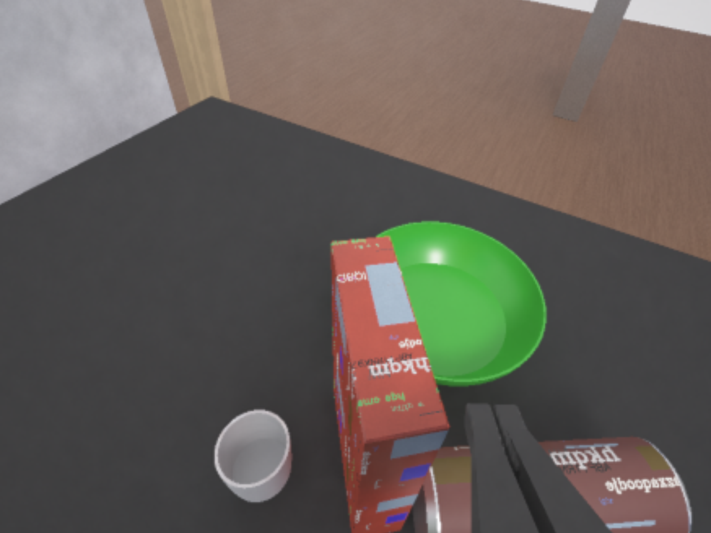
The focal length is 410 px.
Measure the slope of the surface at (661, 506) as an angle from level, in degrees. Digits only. 27
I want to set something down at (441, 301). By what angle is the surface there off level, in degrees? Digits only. 0
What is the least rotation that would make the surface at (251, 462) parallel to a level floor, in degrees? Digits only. 0
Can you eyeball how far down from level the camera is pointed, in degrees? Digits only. 49
